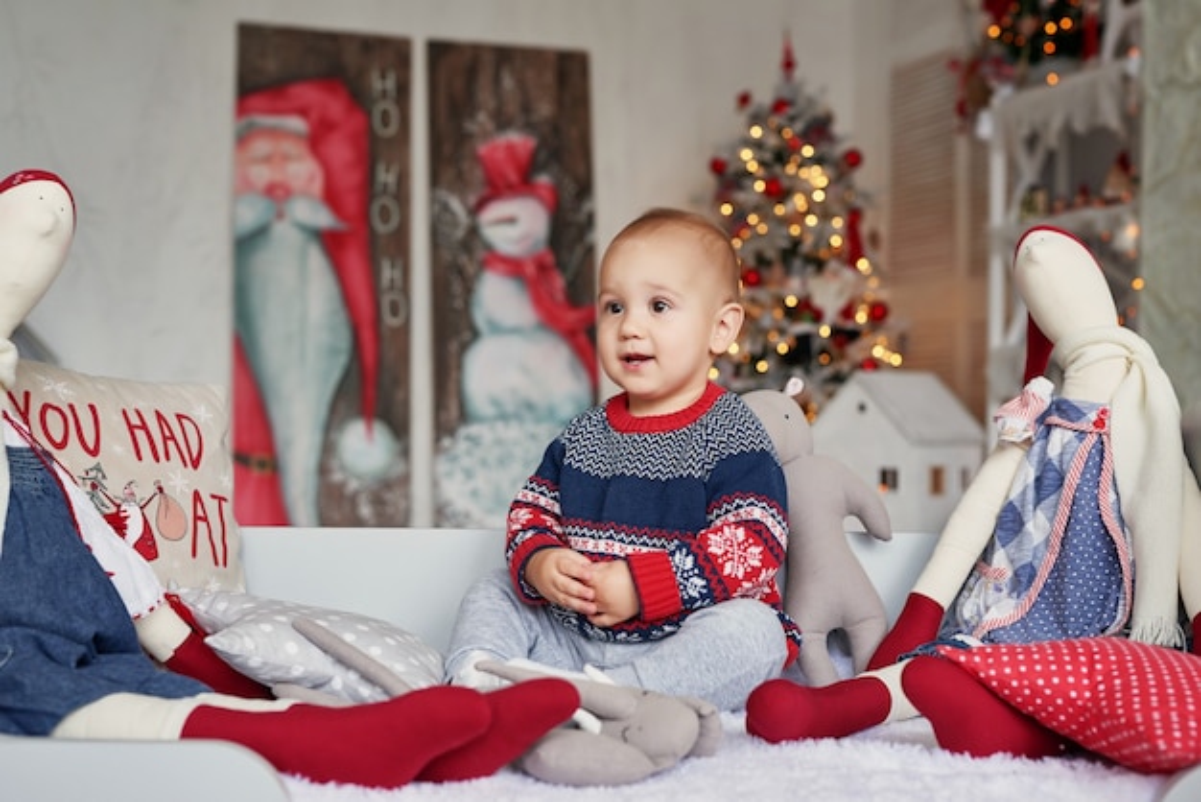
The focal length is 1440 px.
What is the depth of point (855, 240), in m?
5.148
